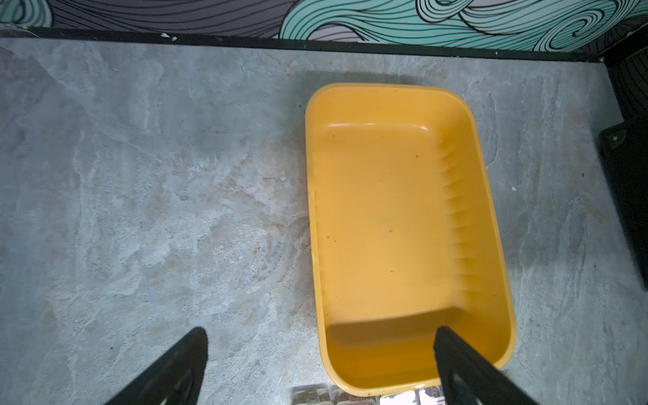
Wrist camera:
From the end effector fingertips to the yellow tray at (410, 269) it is 0.28 m.
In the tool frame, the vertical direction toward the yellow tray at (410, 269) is down.
